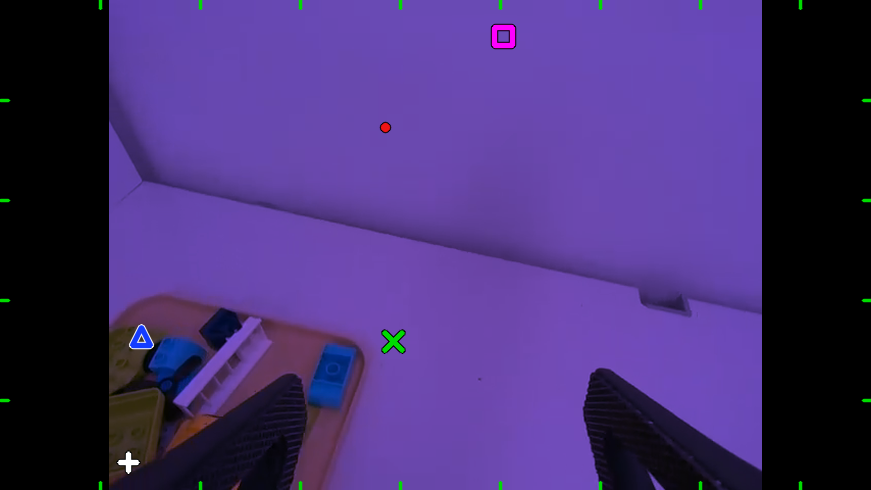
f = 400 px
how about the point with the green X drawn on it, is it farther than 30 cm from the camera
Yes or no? yes
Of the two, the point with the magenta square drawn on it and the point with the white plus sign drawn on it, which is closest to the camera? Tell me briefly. That would be the point with the white plus sign drawn on it.
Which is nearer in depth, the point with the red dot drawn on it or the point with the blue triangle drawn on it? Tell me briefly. It looks like the point with the blue triangle drawn on it is nearer.
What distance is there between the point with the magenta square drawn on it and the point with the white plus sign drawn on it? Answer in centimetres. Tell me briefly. It comes to 49.5 cm.
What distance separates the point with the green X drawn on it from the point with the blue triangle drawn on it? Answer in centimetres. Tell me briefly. Just about 24.7 cm.
